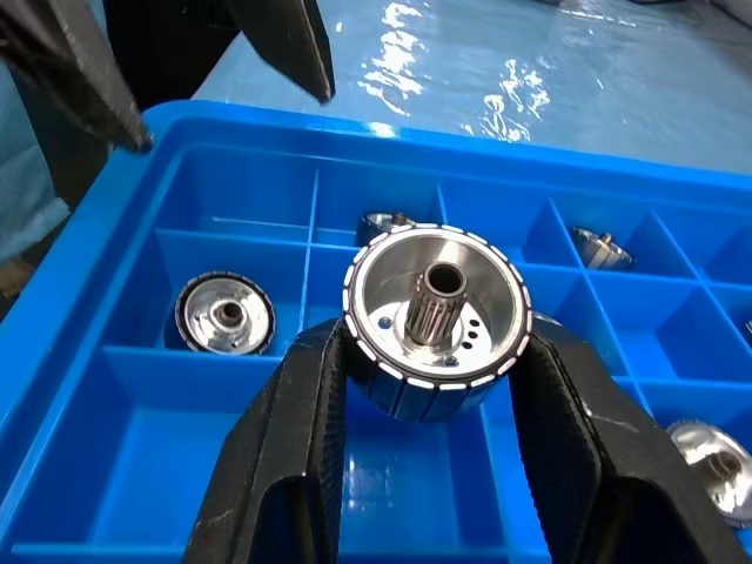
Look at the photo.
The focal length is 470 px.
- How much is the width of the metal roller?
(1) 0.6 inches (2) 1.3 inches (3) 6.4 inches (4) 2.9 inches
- (2) 1.3 inches
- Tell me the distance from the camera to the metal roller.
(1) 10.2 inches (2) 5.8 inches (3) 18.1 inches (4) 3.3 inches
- (4) 3.3 inches
